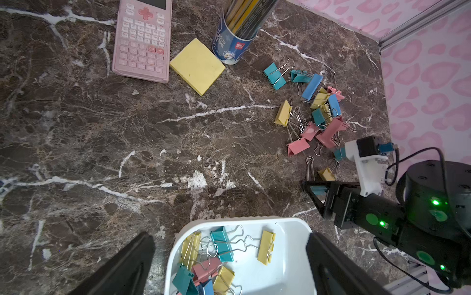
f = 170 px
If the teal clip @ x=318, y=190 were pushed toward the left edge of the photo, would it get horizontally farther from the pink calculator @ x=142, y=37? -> no
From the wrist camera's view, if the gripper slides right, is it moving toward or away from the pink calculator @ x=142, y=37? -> away from
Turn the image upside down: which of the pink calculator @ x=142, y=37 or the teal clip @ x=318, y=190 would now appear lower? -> the pink calculator
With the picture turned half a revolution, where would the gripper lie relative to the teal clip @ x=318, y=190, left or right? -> right
